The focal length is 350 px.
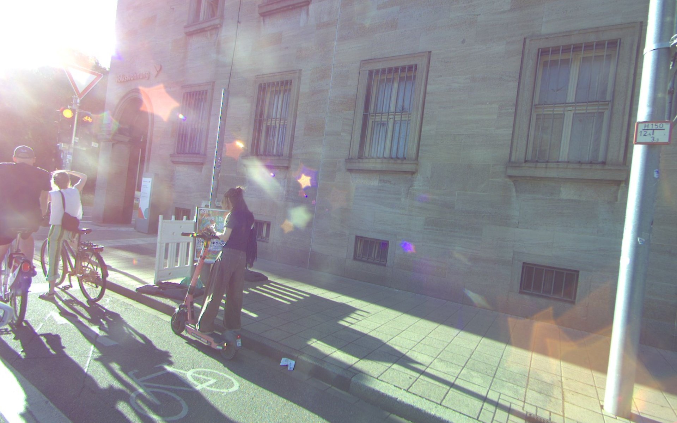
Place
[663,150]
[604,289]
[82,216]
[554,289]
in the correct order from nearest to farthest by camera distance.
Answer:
[663,150] < [82,216] < [604,289] < [554,289]

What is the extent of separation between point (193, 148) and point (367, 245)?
700cm

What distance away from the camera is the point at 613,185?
5.47 m

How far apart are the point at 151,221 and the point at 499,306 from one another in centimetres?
1053

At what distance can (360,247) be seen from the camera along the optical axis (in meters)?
8.02

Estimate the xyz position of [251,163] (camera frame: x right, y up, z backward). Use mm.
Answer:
(-2402, 1493, -9429)

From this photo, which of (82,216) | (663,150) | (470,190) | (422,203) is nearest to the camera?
(663,150)

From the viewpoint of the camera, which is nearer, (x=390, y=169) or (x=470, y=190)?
(x=470, y=190)

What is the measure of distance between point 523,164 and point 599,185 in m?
1.15

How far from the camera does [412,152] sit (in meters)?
7.16

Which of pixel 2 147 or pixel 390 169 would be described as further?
pixel 2 147

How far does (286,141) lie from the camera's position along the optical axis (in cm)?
889

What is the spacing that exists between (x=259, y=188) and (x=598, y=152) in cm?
739

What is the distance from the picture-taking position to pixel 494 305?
6.22m

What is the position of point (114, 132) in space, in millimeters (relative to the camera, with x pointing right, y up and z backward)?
(-8823, 3354, -13630)

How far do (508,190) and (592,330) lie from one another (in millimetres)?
2494

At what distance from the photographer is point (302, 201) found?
858cm

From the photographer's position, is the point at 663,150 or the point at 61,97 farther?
the point at 61,97

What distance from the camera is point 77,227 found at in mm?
4772

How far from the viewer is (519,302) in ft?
19.7

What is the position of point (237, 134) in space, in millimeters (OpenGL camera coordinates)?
(-2939, 2389, -9947)

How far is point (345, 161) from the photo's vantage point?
7891mm

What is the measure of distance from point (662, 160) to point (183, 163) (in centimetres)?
1124
